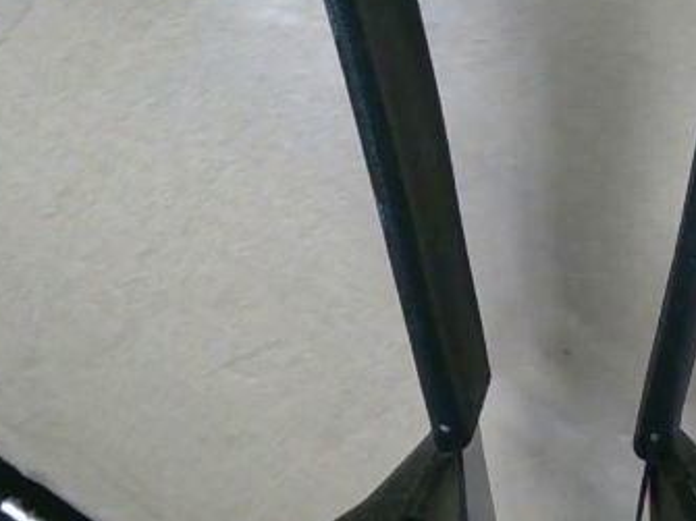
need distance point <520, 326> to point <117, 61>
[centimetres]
~8.5 cm
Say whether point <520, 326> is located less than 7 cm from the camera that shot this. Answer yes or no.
No.
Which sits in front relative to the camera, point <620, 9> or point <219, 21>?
point <620, 9>
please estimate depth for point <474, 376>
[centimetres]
Around 13.3 cm.
